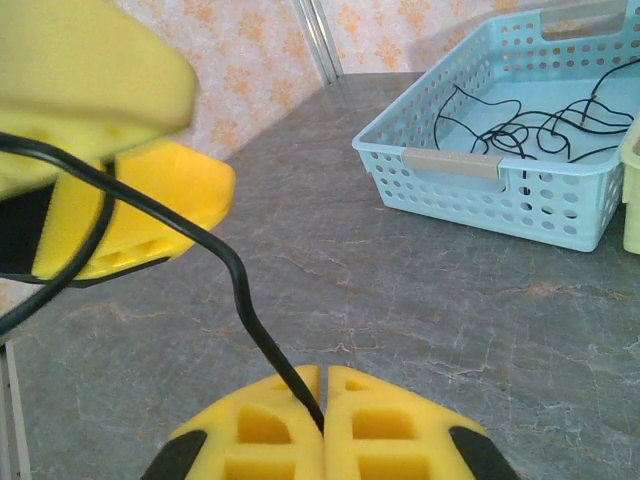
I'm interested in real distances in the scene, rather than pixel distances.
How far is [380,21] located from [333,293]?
1.683 feet

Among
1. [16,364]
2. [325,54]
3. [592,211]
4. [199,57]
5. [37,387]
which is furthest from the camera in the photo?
[325,54]

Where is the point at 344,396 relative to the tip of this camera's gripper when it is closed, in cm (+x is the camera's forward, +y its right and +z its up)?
(-1.9, 0.4, 0.5)

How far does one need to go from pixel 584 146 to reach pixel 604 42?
144 millimetres

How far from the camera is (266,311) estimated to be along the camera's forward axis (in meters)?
0.365

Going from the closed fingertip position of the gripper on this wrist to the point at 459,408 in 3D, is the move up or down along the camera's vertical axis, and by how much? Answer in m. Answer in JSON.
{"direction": "down", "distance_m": 0.070}

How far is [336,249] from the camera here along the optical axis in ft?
1.292

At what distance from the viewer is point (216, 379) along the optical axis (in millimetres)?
326

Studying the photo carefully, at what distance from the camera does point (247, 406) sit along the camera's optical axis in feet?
0.236

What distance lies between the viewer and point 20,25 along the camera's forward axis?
0.198ft

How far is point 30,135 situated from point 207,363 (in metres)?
0.312

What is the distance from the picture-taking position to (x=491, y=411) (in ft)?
0.759

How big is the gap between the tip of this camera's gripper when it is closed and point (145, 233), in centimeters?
6.6

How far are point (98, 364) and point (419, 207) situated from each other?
35.9 cm

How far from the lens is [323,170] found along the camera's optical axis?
52.2 centimetres

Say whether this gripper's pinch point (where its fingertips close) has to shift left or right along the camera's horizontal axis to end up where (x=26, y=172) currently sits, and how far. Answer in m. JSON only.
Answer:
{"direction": "left", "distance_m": 0.057}

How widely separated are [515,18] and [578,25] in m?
0.068

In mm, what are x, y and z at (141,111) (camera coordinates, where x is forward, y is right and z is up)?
(72, -34, 23)

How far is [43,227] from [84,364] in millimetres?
363

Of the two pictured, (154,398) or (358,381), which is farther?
(154,398)

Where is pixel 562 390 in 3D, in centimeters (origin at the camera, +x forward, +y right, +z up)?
(22.6, 13.9, -9.0)

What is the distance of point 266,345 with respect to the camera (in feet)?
0.234

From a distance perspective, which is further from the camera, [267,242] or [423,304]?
[267,242]

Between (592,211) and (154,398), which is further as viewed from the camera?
(154,398)

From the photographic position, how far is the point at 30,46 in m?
0.061

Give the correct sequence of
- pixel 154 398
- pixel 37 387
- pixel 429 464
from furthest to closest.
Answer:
1. pixel 37 387
2. pixel 154 398
3. pixel 429 464

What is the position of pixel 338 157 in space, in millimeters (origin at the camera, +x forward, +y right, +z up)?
(533, 20, 108)
